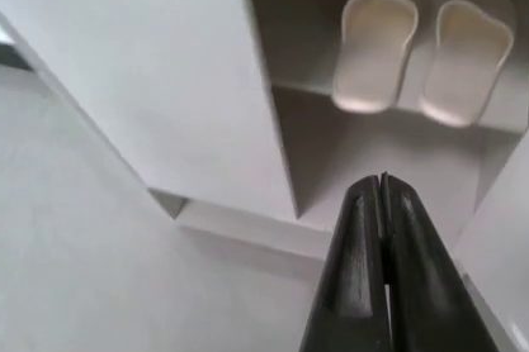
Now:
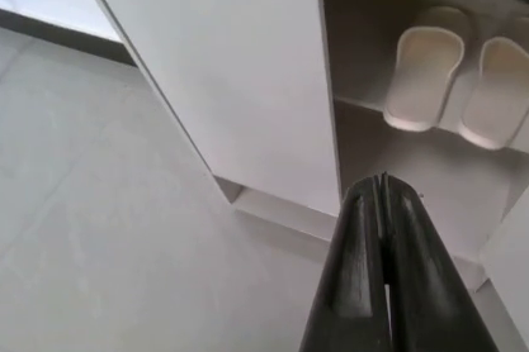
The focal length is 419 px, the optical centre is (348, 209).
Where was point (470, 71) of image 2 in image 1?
[426, 41]
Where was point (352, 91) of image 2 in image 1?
[292, 73]
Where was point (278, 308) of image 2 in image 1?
[236, 331]
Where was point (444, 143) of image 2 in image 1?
[404, 129]
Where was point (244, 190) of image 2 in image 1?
[187, 203]
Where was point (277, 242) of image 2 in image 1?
[230, 257]
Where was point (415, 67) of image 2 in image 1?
[364, 40]
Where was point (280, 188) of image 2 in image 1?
[225, 194]
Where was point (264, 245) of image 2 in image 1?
[215, 261]
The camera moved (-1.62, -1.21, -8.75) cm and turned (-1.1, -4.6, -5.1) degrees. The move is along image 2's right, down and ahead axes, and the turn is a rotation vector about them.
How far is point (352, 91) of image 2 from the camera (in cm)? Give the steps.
In image 1: (292, 73)
Lens distortion: small
With the camera's turn undone = (292, 73) rotated by (1.1, 4.6, 5.1) degrees = (338, 62)
Parallax in y = 62 - 91 = -29 px
Pixels from centre = 62 - 209 = -147 px
Depth = (focal length * move down - pixels from centre * move ahead) / parallax = (419 * (-1.21) - (-147) * (-8.75)) / (-29) = (-506.99 - 1286.25) / (-29) = -1793.24 / (-29) = 61.8 cm
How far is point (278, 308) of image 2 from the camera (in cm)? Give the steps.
In image 1: (236, 331)
Lens distortion: small
With the camera's turn undone = (236, 331) rotated by (1.1, 4.6, 5.1) degrees = (262, 311)
Parallax in x = 262 - 278 = -16 px
Pixels from centre = 262 - 348 = -86 px
Depth = (focal length * move right - pixels from centre * move ahead) / parallax = (419 * (-1.62) - (-86) * (-8.75)) / (-16) = (-678.78 - 752.5) / (-16) = -1431.28 / (-16) = 89.5 cm
